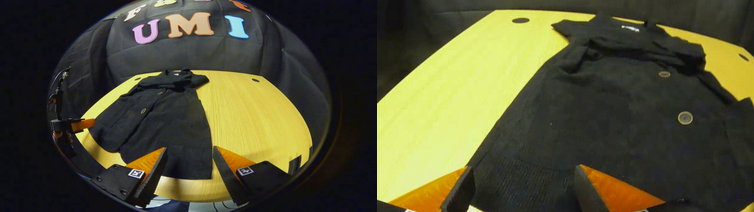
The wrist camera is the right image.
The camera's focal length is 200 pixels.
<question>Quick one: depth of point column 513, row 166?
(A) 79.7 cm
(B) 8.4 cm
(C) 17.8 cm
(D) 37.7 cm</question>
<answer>C</answer>
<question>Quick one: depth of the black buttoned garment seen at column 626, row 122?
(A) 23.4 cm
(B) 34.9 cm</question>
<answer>A</answer>
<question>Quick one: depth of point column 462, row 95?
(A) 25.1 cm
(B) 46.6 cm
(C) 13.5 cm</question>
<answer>A</answer>
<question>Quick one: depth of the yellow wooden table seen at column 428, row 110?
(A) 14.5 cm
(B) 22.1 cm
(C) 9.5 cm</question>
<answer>B</answer>
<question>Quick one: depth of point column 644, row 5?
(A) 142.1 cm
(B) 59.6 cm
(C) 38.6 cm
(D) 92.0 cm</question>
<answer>B</answer>
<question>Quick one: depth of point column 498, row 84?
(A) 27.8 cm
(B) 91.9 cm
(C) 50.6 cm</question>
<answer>A</answer>
